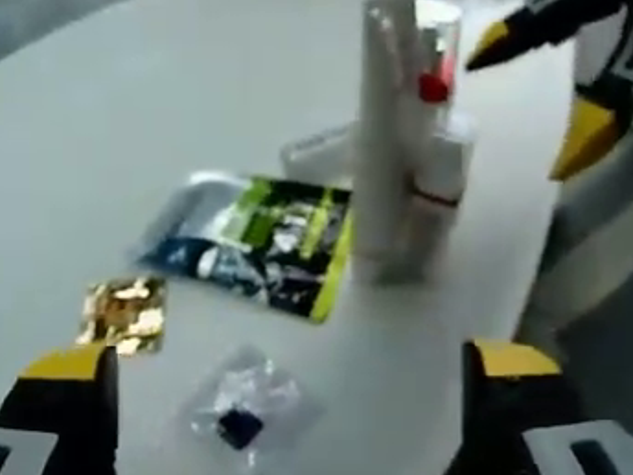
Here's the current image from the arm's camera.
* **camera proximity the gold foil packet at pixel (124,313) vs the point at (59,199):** gold foil packet at pixel (124,313)
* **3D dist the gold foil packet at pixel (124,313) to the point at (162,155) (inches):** 7.2
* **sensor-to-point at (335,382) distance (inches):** 8.7
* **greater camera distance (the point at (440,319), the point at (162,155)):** point at (162,155)
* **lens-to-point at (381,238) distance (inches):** 8.9
